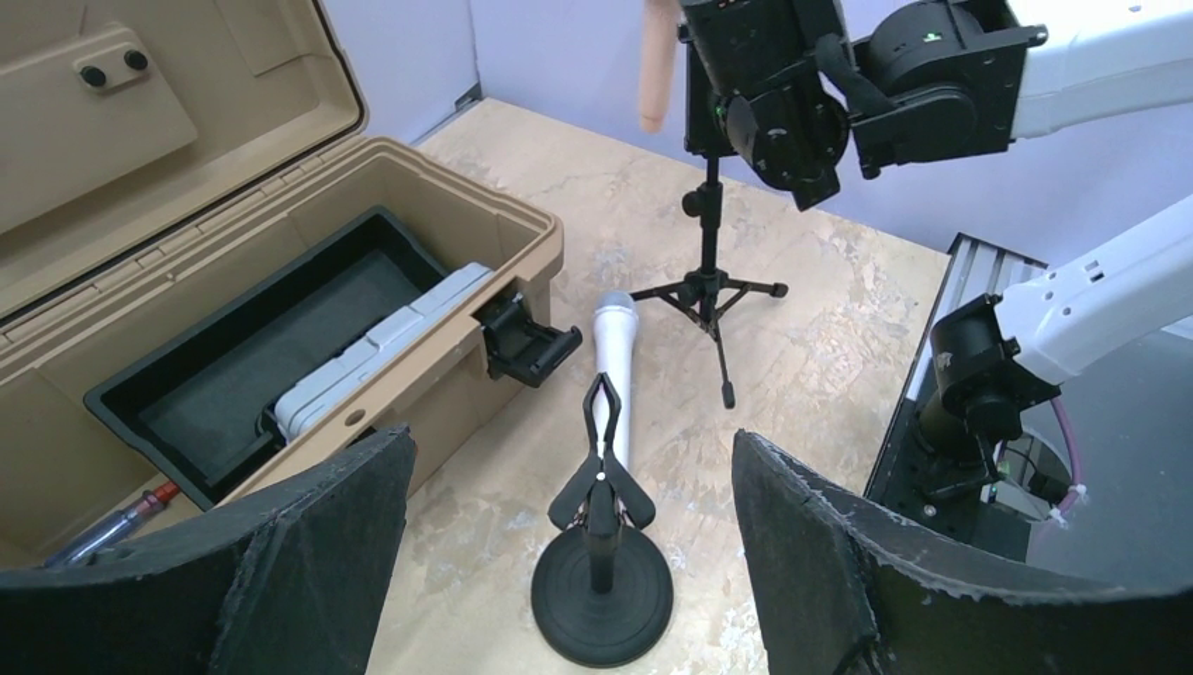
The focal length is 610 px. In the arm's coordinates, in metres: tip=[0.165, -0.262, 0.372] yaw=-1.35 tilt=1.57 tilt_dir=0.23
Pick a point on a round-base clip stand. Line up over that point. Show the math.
Round-base clip stand: pixel (602, 591)
Going straight down, the gripper lands: below the picture
Gap right in the picture: about -0.001 m
Gap up in the picture: about 0.081 m
Picture right, in the arm's axes = (cos(yaw), sin(yaw)) = (cos(-1.35), sin(-1.35)) = (0.219, -0.976)
Picture up, in the arm's axes = (-sin(yaw), cos(yaw)) = (0.976, 0.219)
Move = gap right * picture right + gap up * picture up = -0.001 * (0.219, -0.976) + 0.081 * (0.976, 0.219) = (0.079, 0.019) m
Goal = tip + move = (0.165, -0.262) + (0.079, 0.019) = (0.244, -0.243) m
Distance to move = sqrt(0.079^2 + 0.019^2) = 0.081 m
Already lined up (within 0.02 m)? 0.081 >= 0.02, so no
